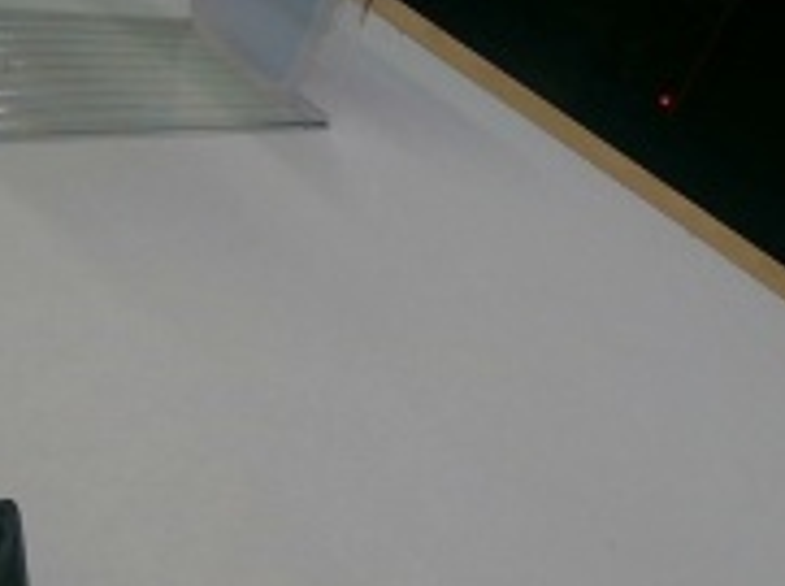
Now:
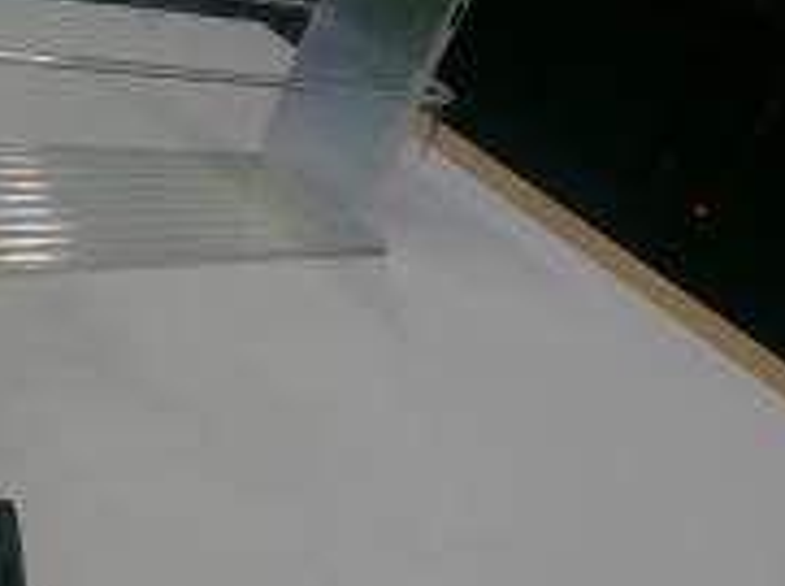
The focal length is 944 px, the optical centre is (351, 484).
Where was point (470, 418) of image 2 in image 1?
[416, 301]
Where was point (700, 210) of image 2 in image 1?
[665, 100]
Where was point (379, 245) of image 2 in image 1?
[320, 118]
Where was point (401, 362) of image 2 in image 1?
[341, 242]
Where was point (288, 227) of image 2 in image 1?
[218, 98]
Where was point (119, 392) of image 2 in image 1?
[24, 275]
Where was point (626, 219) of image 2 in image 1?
[591, 108]
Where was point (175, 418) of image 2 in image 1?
[88, 303]
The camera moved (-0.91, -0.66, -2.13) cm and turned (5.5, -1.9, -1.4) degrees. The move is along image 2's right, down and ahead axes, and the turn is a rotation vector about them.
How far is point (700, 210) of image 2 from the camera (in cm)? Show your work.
Match in image 1: (665, 100)
Lens distortion: small
Without the rotation = (665, 100) rotated by (-5.5, 1.9, 1.4) degrees = (697, 206)
Disparity in y = 206 - 210 = -4 px, too small to triangulate
Depth by eye ≈ 186.9 cm
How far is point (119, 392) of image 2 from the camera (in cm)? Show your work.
Match in image 1: (24, 275)
Lens distortion: small
Without the rotation = (24, 275) rotated by (-5.5, 1.9, 1.4) degrees = (68, 363)
Disparity in x = 68 - 119 = -51 px
Pixels from centre = 68 - 351 = -283 px
Depth = (focal length · move right - pixels from centre · move ahead) / disparity = (944 · (-0.91) - (-283) · (-2.13)) / (-51) = (-859.04 - 602.79) / (-51) = -1461.83 / (-51) = 28.7 cm
